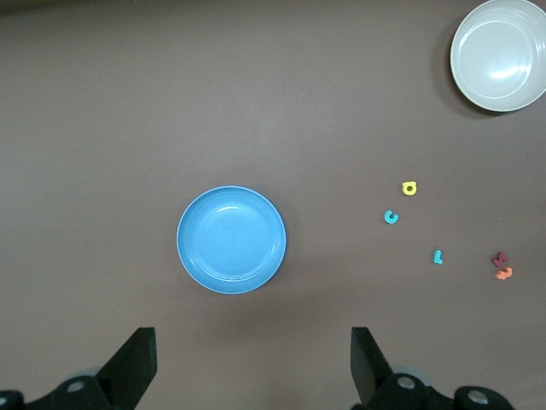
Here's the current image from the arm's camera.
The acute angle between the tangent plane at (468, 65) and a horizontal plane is 3 degrees.
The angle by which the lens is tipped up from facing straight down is 4 degrees.
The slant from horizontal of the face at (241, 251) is 4 degrees.
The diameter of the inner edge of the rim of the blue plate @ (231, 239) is 18 cm.
